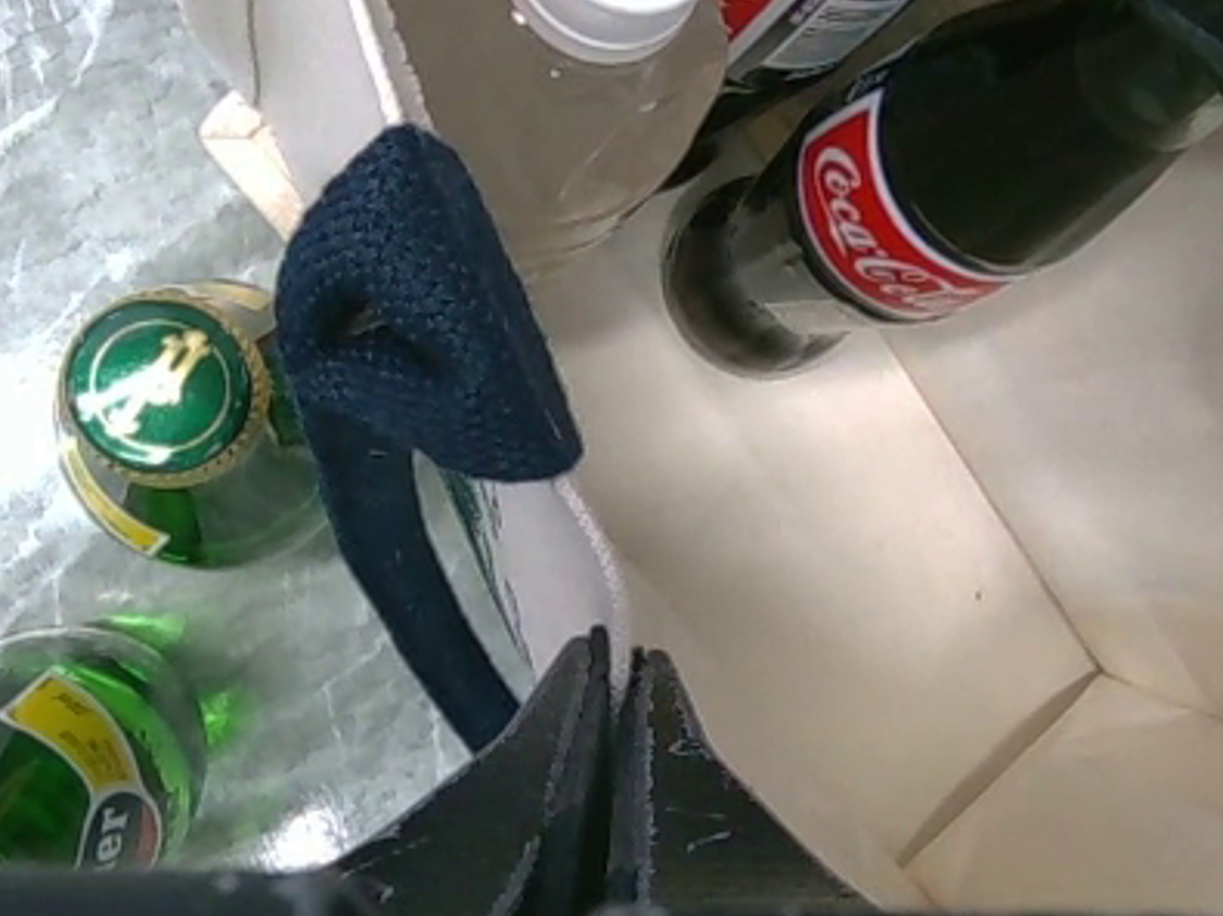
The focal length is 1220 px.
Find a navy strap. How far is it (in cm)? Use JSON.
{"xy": [413, 351], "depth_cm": 13.7}
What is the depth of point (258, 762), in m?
0.355
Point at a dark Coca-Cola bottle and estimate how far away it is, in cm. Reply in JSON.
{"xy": [976, 156], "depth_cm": 22.5}
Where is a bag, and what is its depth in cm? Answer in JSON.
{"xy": [1122, 589], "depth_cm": 39.6}
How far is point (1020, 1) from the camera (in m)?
0.228
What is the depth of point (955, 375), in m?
0.393
